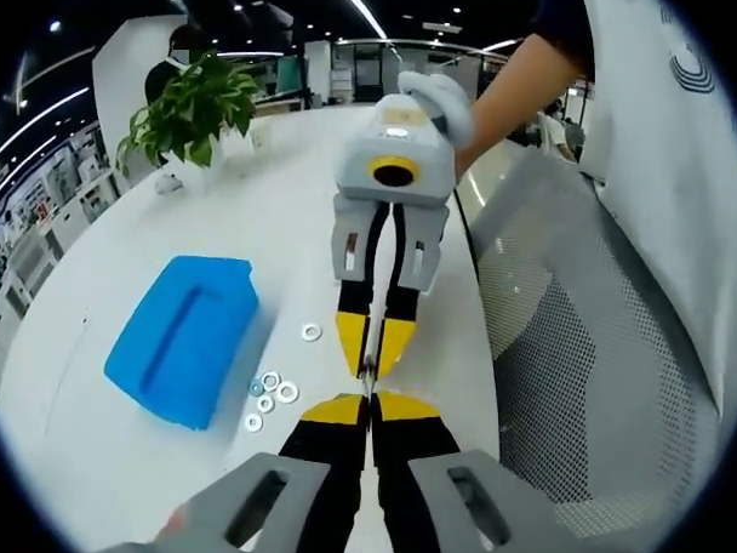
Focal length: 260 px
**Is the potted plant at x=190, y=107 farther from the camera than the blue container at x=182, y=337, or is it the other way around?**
the potted plant

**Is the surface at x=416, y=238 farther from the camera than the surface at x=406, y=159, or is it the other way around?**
the surface at x=416, y=238

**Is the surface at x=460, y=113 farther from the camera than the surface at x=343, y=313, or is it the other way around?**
the surface at x=343, y=313

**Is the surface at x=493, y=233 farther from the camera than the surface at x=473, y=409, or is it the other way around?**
the surface at x=493, y=233

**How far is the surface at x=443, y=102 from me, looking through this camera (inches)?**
4.7in

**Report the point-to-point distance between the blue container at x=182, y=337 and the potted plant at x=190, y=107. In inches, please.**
17.3in

